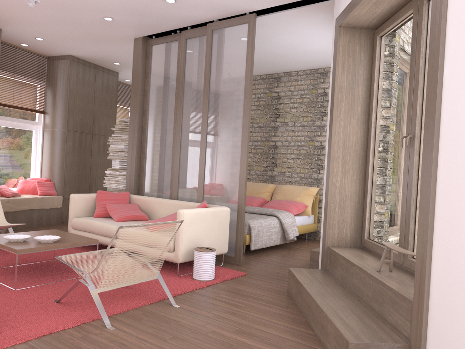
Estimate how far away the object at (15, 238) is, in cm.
400.7
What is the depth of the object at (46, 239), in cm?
405.0
